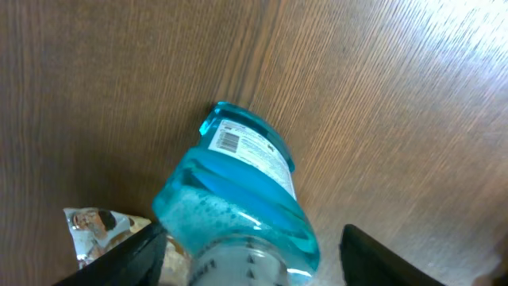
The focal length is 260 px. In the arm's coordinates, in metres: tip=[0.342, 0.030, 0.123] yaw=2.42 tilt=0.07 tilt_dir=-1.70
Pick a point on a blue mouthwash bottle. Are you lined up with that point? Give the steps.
Blue mouthwash bottle: at (228, 210)
Going straight down, the gripper lands at: (251, 237)
Gap right in the picture ≈ -0.009 m
Gap up in the picture ≈ 0.008 m
Picture right, in the arm's axes = (cos(yaw), sin(yaw)) = (cos(2.42), sin(2.42)) = (-0.751, 0.661)
Picture up, in the arm's axes = (-sin(yaw), cos(yaw)) = (-0.661, -0.751)
Move = gap right × picture right + gap up × picture up = -0.009 × (-0.751, 0.661) + 0.008 × (-0.661, -0.751) = (0.001, -0.012) m
Goal = tip + move = (0.342, 0.030) + (0.001, -0.012) = (0.343, 0.018) m
Distance to move = √(0.001² + (-0.012)²) = 0.012 m
Lined up (within 0.02 m)? 0.012 < 0.02, so yes
